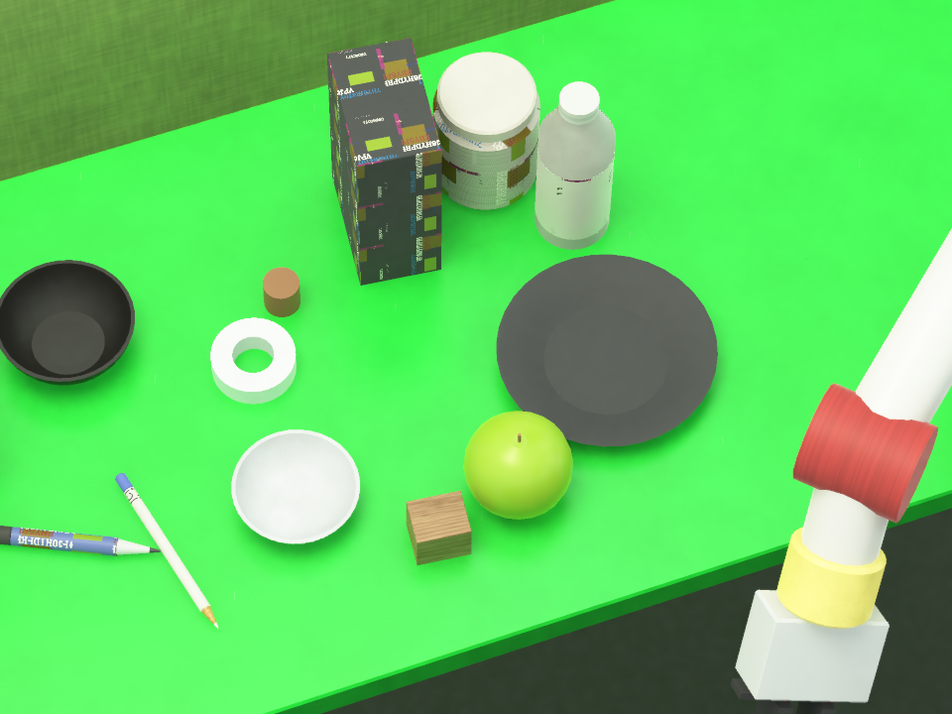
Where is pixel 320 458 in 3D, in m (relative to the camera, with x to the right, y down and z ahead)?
(-0.116, 0.076, 2.818)

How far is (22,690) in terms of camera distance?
273.4cm

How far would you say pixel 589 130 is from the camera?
2.81 m

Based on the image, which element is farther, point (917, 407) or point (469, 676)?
point (469, 676)

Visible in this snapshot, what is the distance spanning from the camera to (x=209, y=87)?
329.6 cm

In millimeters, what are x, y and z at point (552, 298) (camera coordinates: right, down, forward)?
(59, -45, 2890)

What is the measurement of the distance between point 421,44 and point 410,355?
0.55 metres

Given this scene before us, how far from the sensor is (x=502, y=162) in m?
2.88

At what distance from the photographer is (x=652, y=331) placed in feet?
9.47

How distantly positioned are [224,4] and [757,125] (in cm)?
50.0

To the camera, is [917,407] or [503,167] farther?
[503,167]

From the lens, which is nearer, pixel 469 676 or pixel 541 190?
pixel 541 190

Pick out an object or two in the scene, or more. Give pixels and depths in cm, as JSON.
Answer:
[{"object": "marker", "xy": [69, 541], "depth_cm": 278.0}, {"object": "bowl", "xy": [65, 321], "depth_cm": 288.4}]

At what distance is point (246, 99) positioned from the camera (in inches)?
131.18

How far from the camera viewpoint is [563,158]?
9.256ft

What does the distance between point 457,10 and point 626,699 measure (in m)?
0.70

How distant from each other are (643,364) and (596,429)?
7.3 cm

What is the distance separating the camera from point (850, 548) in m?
2.45
